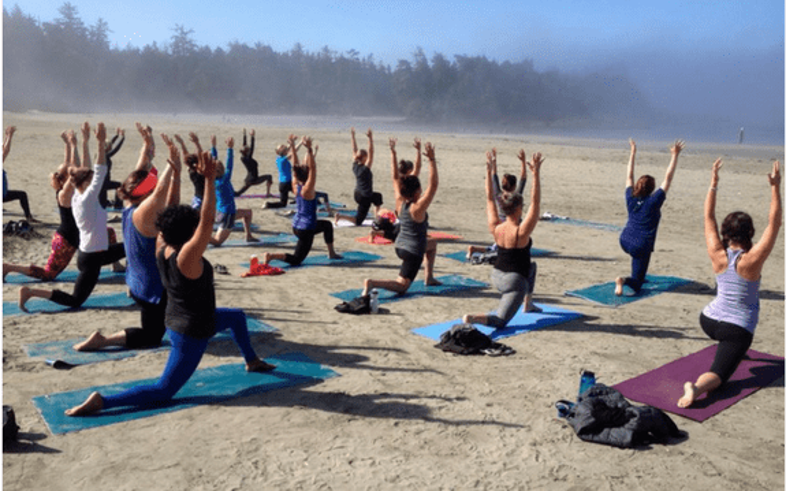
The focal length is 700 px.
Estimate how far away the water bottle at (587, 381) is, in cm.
565.6
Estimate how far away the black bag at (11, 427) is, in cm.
467.6
